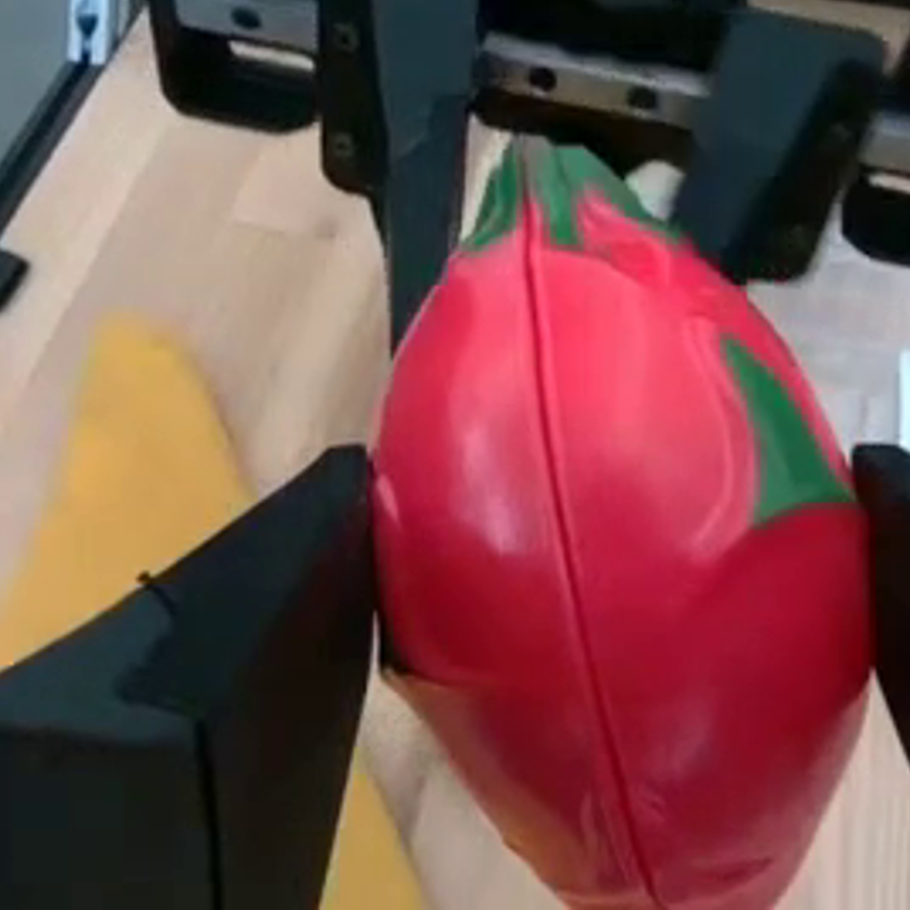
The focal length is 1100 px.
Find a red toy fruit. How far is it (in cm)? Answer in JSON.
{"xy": [619, 517], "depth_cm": 8.3}
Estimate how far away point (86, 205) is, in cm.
45.6
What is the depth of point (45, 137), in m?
0.479
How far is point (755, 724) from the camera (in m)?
0.085
